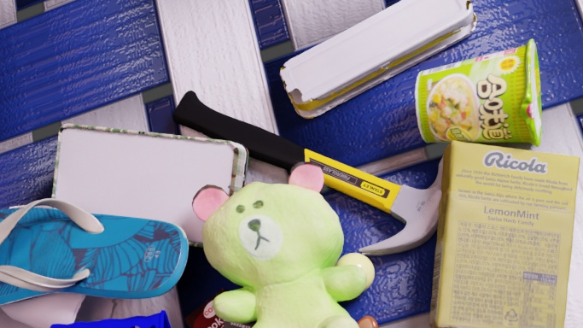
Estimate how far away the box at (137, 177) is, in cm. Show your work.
Opposite edges: (55, 165), (243, 185)
Physical size across the line of sight ≈ 20.0 cm
Size in the image = √((243 - 55)² + (185 - 165)²) = 189 px
Focal length ≈ 780 px
Depth = focal length · physical size / size in the image = 780 · 20.0 / 189 = 82.5 cm
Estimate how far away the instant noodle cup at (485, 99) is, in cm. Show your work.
Opposite edges: (414, 93), (541, 93)
Physical size across the line of sight ≈ 12.1 cm
Size in the image = 541 - 414 = 127 px
Depth = focal length · physical size / size in the image = 780 · 12.1 / 127 = 74.3 cm
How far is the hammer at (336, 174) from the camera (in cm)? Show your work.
Opposite edges: (173, 118), (440, 197)
Physical size across the line of sight ≈ 29.1 cm
Size in the image = √((440 - 173)² + (197 - 118)²) = 278 px
Depth = focal length · physical size / size in the image = 780 · 29.1 / 278 = 81.6 cm
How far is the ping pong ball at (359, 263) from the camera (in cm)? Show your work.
Opposite edges: (341, 256), (374, 280)
Physical size across the line of sight ≈ 3.9 cm
Size in the image = √((374 - 341)² + (280 - 256)²) = 41 px
Depth = focal length · physical size / size in the image = 780 · 3.9 / 41 = 74.2 cm
